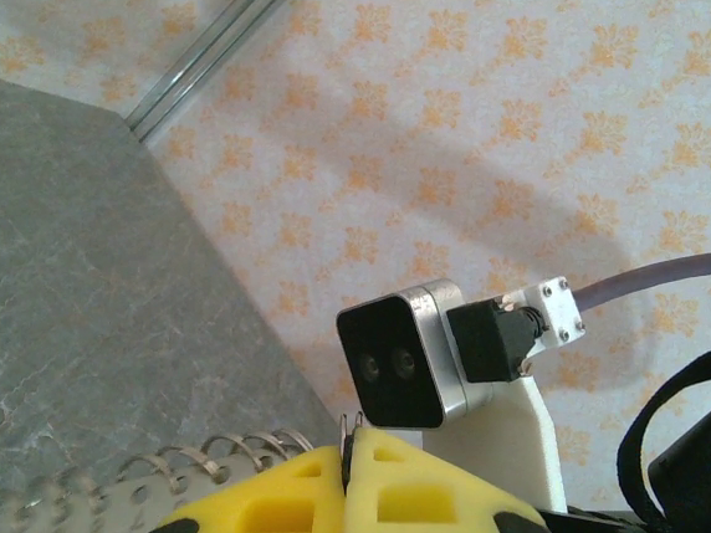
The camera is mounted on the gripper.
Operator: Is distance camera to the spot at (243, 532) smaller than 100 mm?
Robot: Yes
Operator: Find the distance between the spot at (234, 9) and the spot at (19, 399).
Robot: 542 mm
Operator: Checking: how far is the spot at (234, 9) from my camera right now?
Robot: 643 mm
